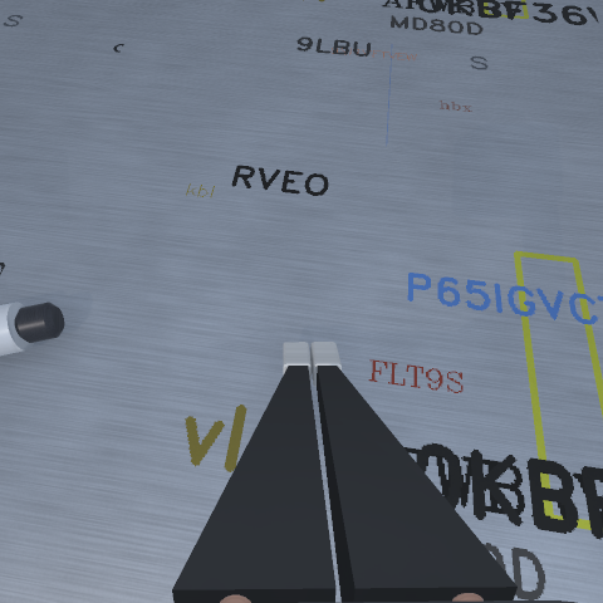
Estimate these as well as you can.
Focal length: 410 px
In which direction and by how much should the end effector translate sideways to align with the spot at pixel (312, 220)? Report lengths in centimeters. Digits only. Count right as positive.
+0.4
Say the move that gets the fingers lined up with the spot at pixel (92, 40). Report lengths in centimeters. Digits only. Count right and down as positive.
(-13.2, -13.2)
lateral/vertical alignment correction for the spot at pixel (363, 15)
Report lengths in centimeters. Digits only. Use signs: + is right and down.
(+4.5, -15.0)
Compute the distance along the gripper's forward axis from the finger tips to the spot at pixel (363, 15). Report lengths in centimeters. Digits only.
19.2
